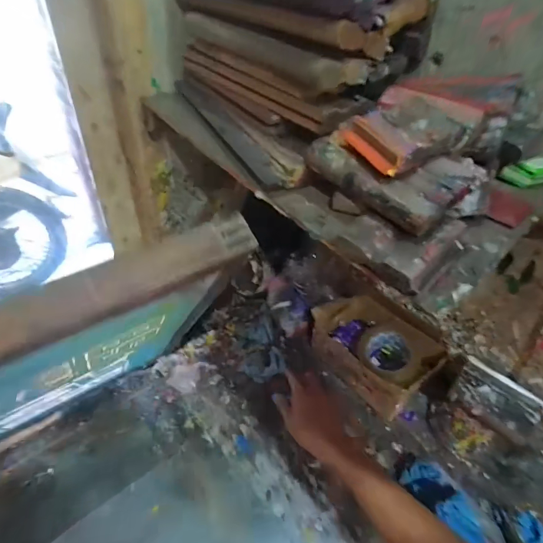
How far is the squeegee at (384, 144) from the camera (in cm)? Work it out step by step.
Opposite edges: (350, 119), (411, 169)
Physical size ≈ 7.9 cm
Size in pixels = sqrt((411 - 350)^2 + (169 - 119)^2) = 79 px
Focal length ≈ 360 px
Depth = focal length * physical size / size in pixels = 360 * 7.9 / 79 = 36.0 cm
